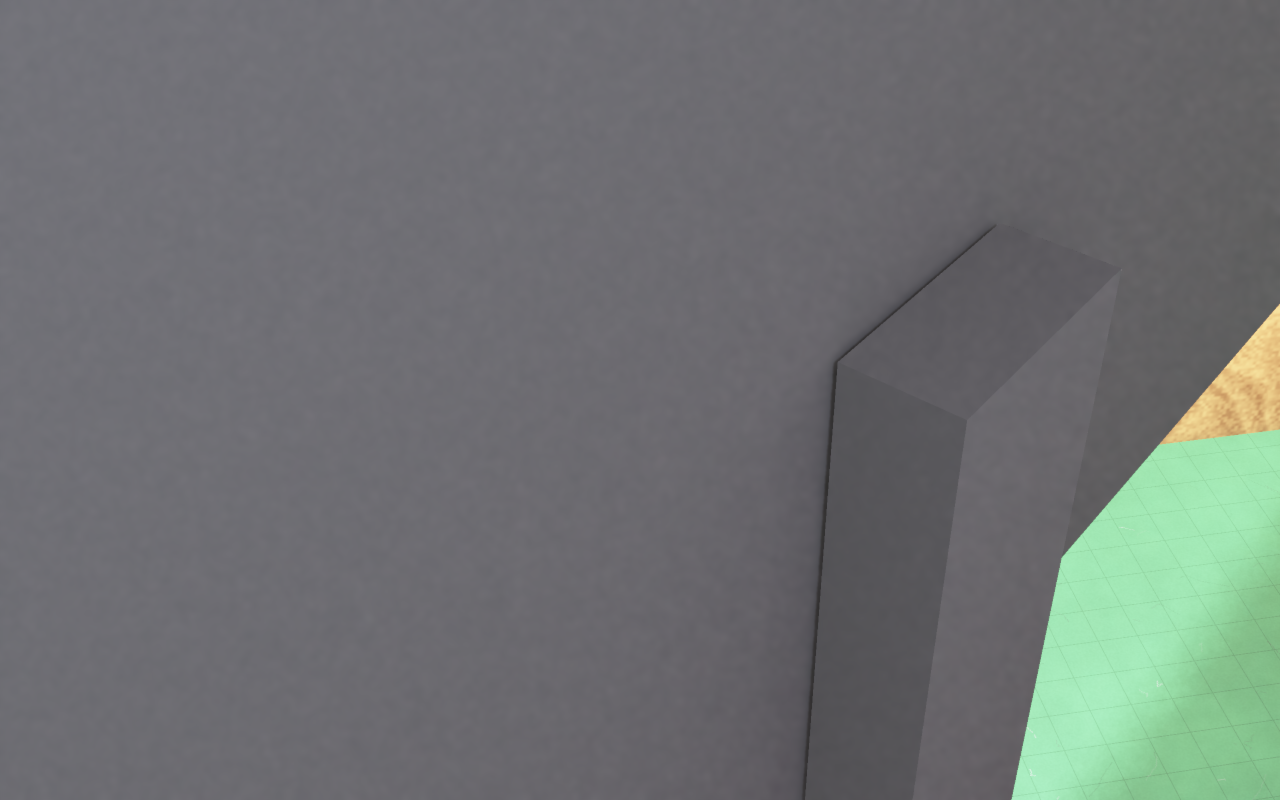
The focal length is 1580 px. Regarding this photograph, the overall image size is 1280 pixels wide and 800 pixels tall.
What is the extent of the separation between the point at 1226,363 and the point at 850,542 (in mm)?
260

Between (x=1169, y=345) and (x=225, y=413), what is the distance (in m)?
0.336

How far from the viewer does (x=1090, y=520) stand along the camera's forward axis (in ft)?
1.461

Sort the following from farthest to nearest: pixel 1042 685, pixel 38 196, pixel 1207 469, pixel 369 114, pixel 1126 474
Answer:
pixel 1207 469
pixel 1042 685
pixel 1126 474
pixel 369 114
pixel 38 196

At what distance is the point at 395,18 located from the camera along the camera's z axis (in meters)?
0.158

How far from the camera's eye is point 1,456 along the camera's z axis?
0.462ft

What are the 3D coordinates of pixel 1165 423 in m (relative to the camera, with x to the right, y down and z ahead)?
(0.156, 0.007, 0.469)

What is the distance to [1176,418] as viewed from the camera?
1.566ft

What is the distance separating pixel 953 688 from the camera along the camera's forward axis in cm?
30.9

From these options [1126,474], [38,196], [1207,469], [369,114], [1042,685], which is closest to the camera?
[38,196]

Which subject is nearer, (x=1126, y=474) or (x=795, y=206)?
(x=795, y=206)

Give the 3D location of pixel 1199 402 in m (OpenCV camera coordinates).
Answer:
(0.294, 0.001, 0.833)

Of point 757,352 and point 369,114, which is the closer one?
point 369,114

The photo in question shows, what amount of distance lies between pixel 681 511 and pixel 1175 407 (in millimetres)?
271

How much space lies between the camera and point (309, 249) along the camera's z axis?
0.161 meters

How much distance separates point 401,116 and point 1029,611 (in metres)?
0.211

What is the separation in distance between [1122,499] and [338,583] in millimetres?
520

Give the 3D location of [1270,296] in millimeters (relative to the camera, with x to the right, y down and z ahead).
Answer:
(204, -34, 512)

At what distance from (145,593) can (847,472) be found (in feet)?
0.484

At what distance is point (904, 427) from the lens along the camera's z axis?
0.871 ft

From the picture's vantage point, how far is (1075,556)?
625mm

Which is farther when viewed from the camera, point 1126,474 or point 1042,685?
point 1042,685

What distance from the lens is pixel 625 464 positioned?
228mm
